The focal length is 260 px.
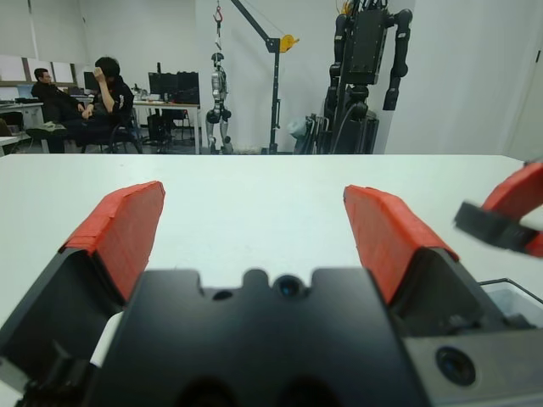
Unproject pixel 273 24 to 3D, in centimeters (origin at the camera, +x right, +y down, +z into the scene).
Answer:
(19.8, -204.3, 274.7)

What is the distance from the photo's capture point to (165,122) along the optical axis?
380.3 cm

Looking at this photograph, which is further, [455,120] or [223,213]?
[455,120]

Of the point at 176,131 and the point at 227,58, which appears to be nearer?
the point at 227,58

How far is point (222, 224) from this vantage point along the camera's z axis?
320mm

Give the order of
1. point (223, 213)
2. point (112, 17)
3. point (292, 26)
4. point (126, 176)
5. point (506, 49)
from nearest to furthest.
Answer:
point (223, 213) < point (126, 176) < point (506, 49) < point (292, 26) < point (112, 17)

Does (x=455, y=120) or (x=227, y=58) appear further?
(x=227, y=58)

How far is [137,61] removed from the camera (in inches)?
141.25

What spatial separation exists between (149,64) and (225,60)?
1.374m

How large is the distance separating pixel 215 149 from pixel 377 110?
1.789m

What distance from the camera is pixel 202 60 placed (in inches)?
116.34

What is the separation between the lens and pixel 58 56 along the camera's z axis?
3.260 meters

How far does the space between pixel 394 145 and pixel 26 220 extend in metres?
2.821

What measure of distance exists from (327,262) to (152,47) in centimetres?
426.5

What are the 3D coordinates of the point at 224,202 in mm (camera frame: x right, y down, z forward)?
(-47, -17, 391)

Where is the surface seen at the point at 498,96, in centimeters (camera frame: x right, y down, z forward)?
(217.9, -104.9, 222.1)

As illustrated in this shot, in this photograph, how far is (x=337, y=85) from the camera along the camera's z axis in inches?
70.10

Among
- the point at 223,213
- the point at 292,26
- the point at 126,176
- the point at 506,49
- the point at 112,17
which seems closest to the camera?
the point at 223,213

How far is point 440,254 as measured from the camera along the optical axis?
0.070 m

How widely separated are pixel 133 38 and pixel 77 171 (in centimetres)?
399.4

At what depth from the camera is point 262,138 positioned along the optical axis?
3207mm

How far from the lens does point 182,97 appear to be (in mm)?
3644

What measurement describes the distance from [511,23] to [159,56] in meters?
3.844
